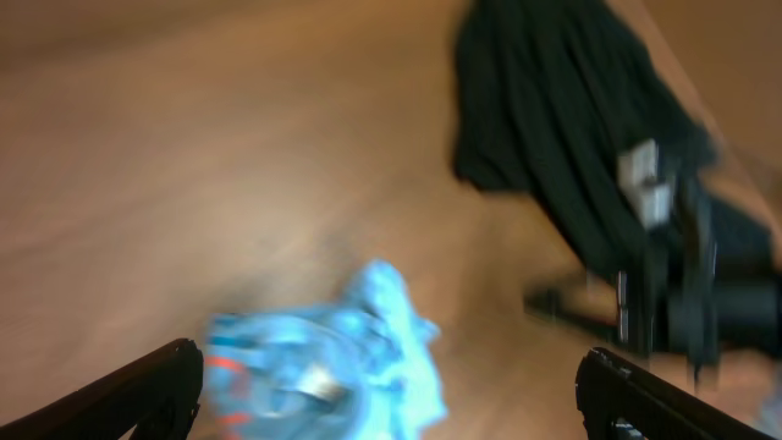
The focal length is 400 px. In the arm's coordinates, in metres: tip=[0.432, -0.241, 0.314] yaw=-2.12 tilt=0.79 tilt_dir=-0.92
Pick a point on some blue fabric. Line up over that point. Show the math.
Blue fabric: at (357, 337)
Where the gripper would land: (282, 336)
Gap right in the image ~ 0.061 m
Gap up in the image ~ 0.000 m
Image right, in the arm's axes = (cos(yaw), sin(yaw)) = (cos(-2.12), sin(-2.12)) = (-0.522, -0.853)
Image up, in the arm's axes = (-sin(yaw), cos(yaw)) = (0.853, -0.522)
Move = gap right * image right + gap up * image up = 0.061 * (-0.522, -0.853) + 0.000 * (0.853, -0.522) = (-0.032, -0.052) m
Target = tip + move = (0.432, -0.241) + (-0.032, -0.052) = (0.400, -0.293) m
Distance to move = sqrt((-0.032)**2 + (-0.052)**2) = 0.061 m
Already lined up (within 0.02 m)? 0.061 >= 0.02, so no
